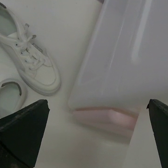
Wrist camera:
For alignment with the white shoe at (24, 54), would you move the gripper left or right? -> Looks like left.
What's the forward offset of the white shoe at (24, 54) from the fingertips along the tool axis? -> 8.5 in ahead.
